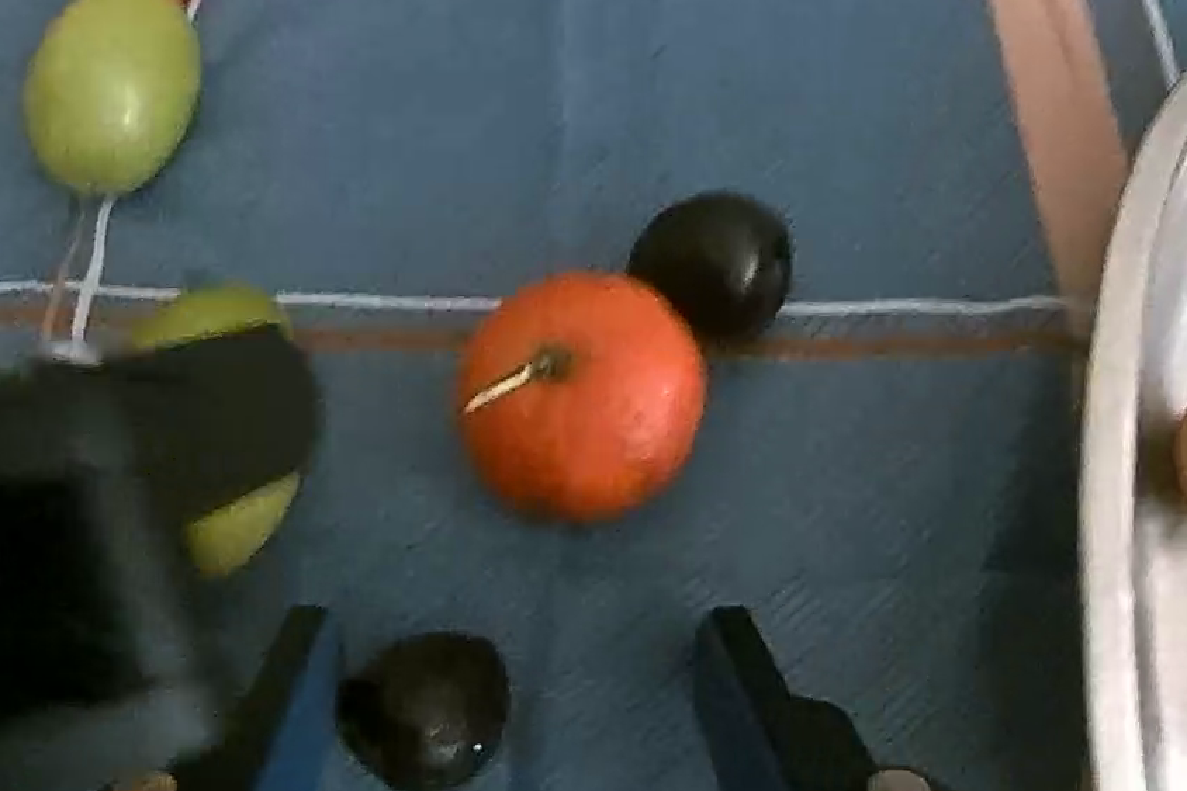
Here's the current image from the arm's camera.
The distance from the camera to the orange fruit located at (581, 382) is 0.12 meters.
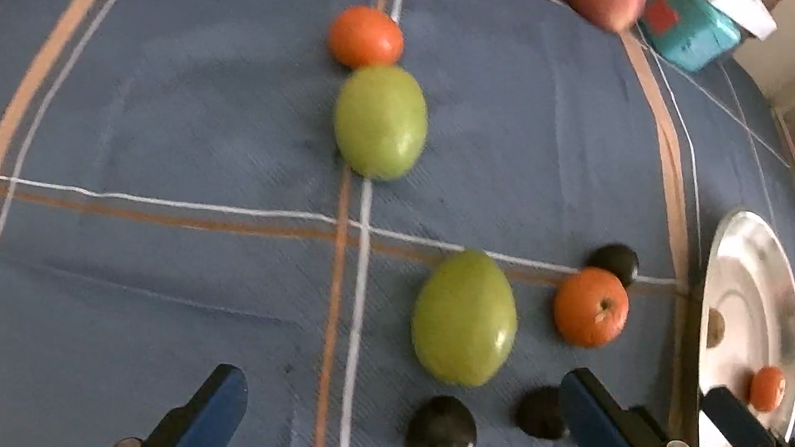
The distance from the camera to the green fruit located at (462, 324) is 0.13 meters.
